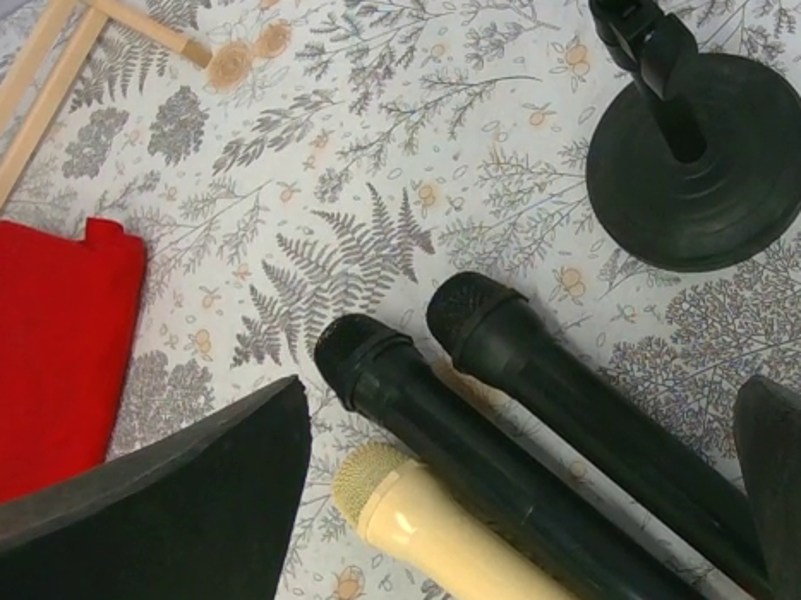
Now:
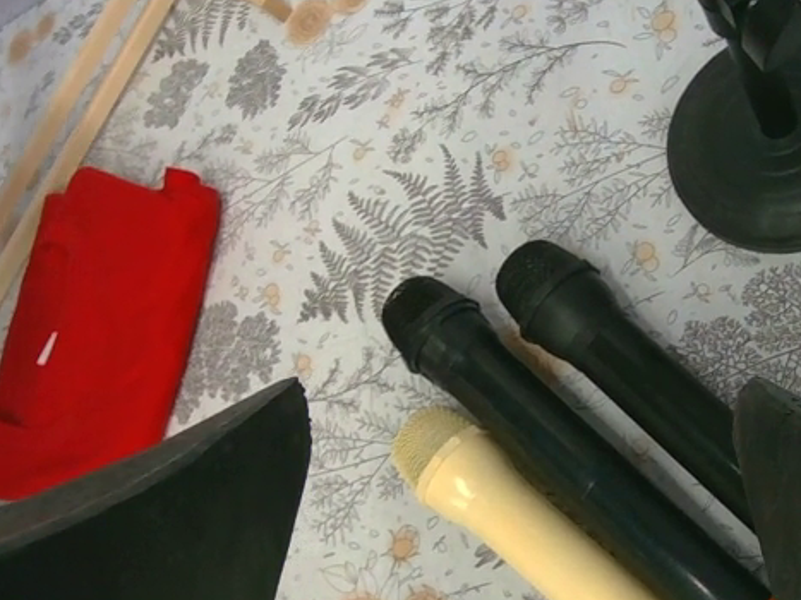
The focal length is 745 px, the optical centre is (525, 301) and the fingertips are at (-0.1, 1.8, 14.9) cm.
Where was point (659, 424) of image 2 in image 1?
[594, 445]
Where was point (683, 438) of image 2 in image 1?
[617, 457]
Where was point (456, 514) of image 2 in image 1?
[399, 550]
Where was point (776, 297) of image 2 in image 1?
[698, 314]
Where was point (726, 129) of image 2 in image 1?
[640, 156]
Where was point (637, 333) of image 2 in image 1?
[567, 357]
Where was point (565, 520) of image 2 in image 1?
[507, 547]
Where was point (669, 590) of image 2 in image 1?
out of view
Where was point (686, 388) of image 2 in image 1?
[618, 408]
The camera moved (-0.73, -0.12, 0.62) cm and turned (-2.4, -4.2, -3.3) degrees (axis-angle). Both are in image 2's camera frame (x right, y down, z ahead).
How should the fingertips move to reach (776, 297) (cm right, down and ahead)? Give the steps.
Match in image 1: (698, 314)
Lens distortion: small
Without the rotation = (698, 314) rotated by (2.4, 4.2, 3.3) degrees = (756, 294)
Shift in x = 756 - 776 = -20 px
Pixels from centre = 756 - 525 = 231 px
Depth = (focal length * move right - pixels from centre * move ahead) / shift = (745 * (-0.73) - 231 * 0.62) / (-20) = (-543.85 - 143.22) / (-20) = -687.07 / (-20) = 34.4 cm
Right of the camera = (x - centre x) * depth / focal length = (776 - 525) * 34.4 / 745 = 11.6 cm
Down from the camera = (y - centre y) * depth / focal length = (297 - 301) * 34.4 / 745 = -0.2 cm
From the fingertips = (right, down, depth) - fingertips = (11.6, -0.2, 34.4) - (-0.1, 1.8, 14.9) = (11.7, -2.0, 19.5) cm
If I closed now, would that point be between the fingertips? no
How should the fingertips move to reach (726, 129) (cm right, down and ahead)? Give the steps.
Match in image 1: (640, 156)
Lens distortion: small
Without the rotation = (640, 156) rotated by (2.4, 4.2, 3.3) degrees = (707, 130)
Shift in x = 707 - 726 = -19 px
Pixels from centre = 707 - 525 = 182 px
Depth = (focal length * move right - pixels from centre * move ahead) / shift = (745 * (-0.73) - 182 * 0.62) / (-19) = (-543.85 - 112.84) / (-19) = -656.69 / (-19) = 34.6 cm
Right of the camera = (x - centre x) * depth / focal length = (726 - 525) * 34.6 / 745 = 9.3 cm
Down from the camera = (y - centre y) * depth / focal length = (129 - 301) * 34.6 / 745 = -8.0 cm
From the fingertips = (right, down, depth) - fingertips = (9.3, -8.0, 34.6) - (-0.1, 1.8, 14.9) = (9.4, -9.8, 19.7) cm
If I closed now, would that point be between the fingertips? no
